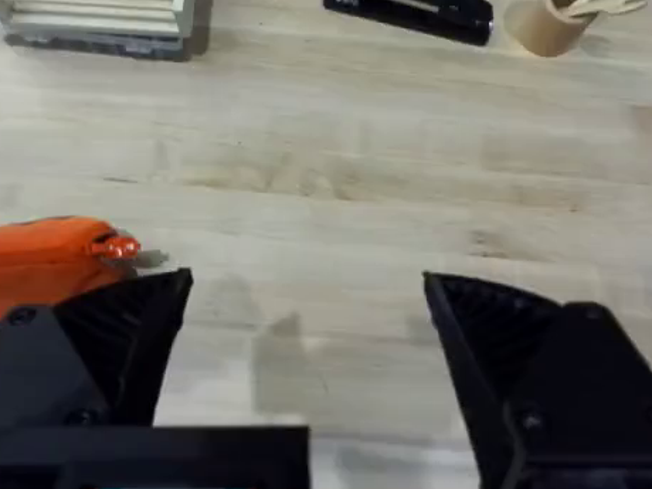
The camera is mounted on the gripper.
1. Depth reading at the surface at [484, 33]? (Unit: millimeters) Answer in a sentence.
The range from the camera to the surface at [484, 33] is 561 mm.
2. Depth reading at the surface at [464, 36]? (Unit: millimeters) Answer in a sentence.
The range from the camera to the surface at [464, 36] is 568 mm.
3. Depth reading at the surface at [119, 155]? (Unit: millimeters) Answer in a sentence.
The range from the camera to the surface at [119, 155] is 514 mm.
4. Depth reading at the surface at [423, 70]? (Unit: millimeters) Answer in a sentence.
The range from the camera to the surface at [423, 70] is 564 mm.
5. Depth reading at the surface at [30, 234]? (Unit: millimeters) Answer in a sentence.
The range from the camera to the surface at [30, 234] is 420 mm.
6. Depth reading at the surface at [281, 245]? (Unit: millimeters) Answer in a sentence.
The range from the camera to the surface at [281, 245] is 506 mm.
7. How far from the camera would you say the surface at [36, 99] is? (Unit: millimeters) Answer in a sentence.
The depth of the surface at [36, 99] is 520 mm.
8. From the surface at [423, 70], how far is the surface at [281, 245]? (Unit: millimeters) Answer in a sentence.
The vector from the surface at [423, 70] to the surface at [281, 245] has a length of 248 mm.
